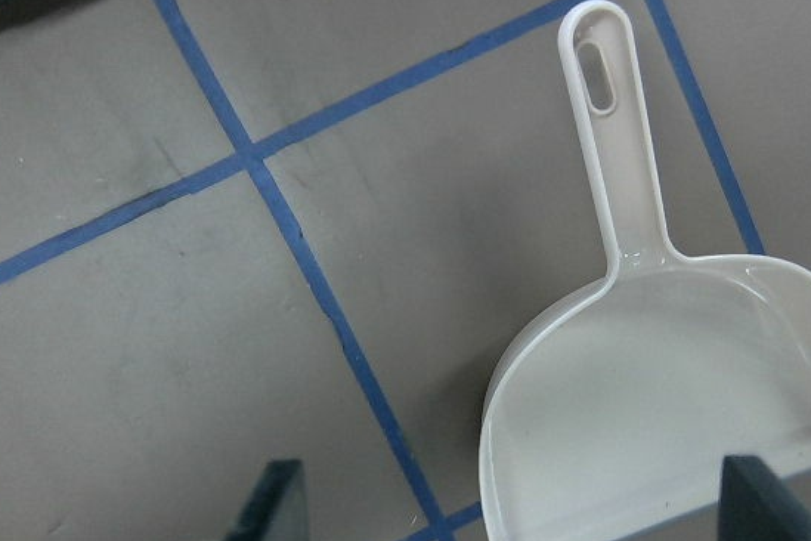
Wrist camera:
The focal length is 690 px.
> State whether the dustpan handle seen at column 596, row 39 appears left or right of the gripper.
right
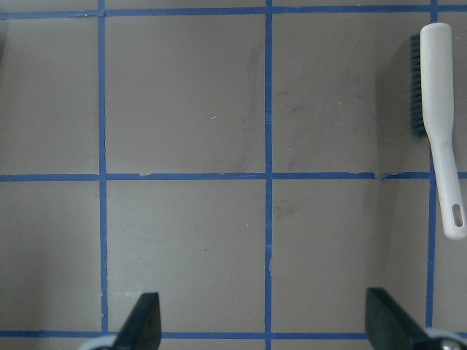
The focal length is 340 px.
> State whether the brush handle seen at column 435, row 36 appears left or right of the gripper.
right
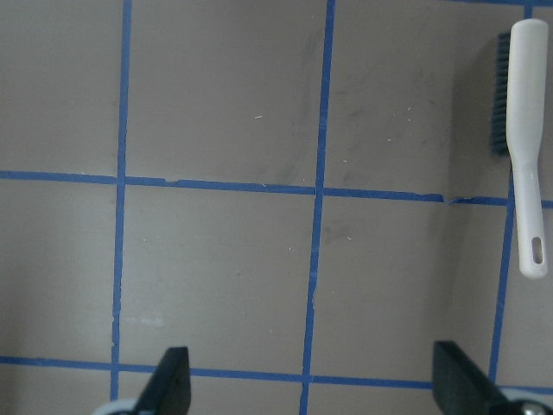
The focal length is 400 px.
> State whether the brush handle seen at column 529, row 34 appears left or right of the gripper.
right
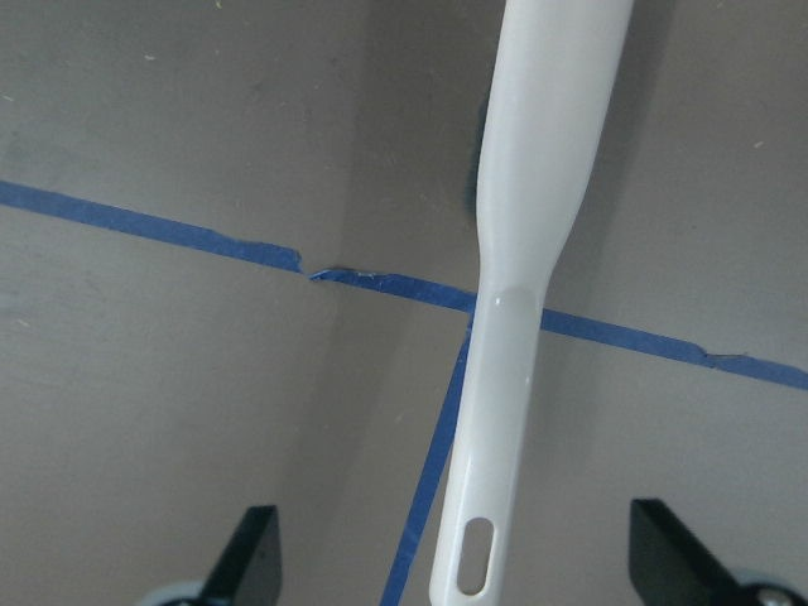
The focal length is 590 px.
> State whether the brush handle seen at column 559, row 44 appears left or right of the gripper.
right
